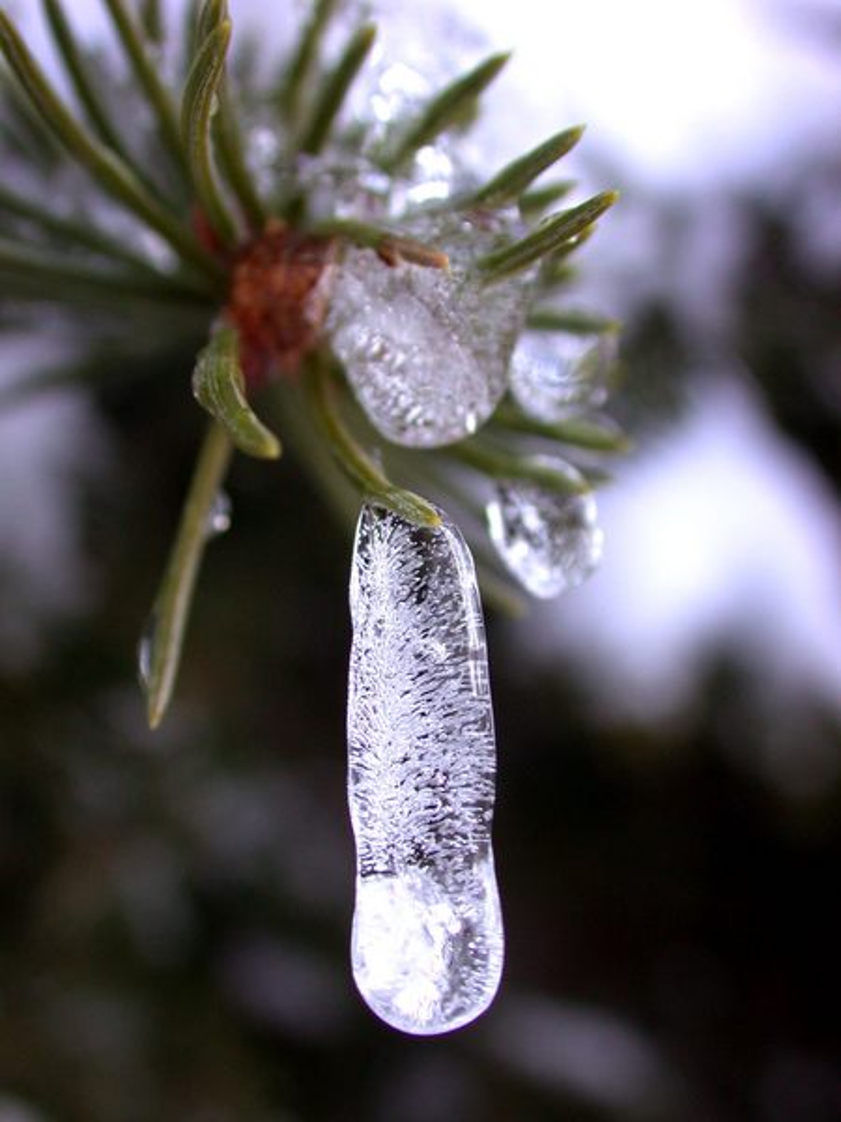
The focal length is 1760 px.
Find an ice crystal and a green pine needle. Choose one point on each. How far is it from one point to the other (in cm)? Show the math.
Ice crystal: at (423, 778), depth ≈ 8.7 cm
Green pine needle: at (180, 576), depth ≈ 9.6 cm
Offset across the image ≈ 1.6 cm
Depth offset = 9.6 - 8.7 = 0.9 cm
Distance = √(offset across the image² + depth offset²) = √(1.6² + 0.9²) = 1.8 cm
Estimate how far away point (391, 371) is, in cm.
9.9
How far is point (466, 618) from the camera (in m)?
0.085
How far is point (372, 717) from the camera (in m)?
0.086
